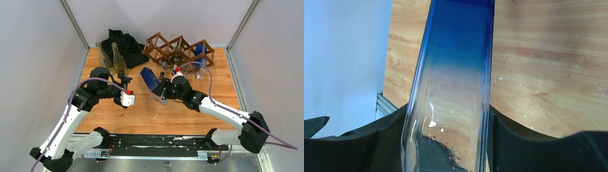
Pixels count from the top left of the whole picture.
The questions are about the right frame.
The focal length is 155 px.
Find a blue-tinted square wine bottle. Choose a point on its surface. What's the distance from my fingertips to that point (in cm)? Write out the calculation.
Where the fingertips would meet: pixel (448, 105), depth ≈ 14.9 cm
Blue-tinted square wine bottle: pixel (456, 82), depth ≈ 11.5 cm
Forward = object depth - fingertip depth = 11.5 - 14.9 = -3.4 cm
Right of the fingertips ≈ 0.7 cm
Down from the fingertips ≈ -2.1 cm
Straight-line distance = sqrt(forward^2 + right^2 + down^2) = sqrt((-3.4)^2 + 0.7^2 + (-2.1)^2) = 4.1 cm
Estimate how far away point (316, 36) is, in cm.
51.0
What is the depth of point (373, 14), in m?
0.594
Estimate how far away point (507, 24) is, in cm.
28.3
